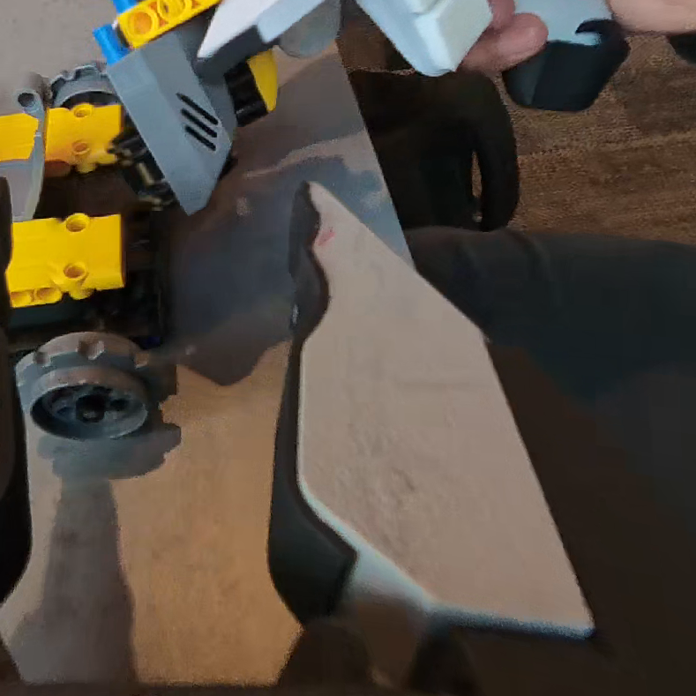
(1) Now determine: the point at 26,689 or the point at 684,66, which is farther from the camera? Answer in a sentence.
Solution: The point at 684,66 is farther.
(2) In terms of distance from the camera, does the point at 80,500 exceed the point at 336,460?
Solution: Yes
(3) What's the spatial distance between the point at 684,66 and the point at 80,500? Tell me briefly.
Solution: Straight line: 140.5cm.
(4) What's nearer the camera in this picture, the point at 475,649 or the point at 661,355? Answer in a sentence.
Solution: That's the point at 475,649.
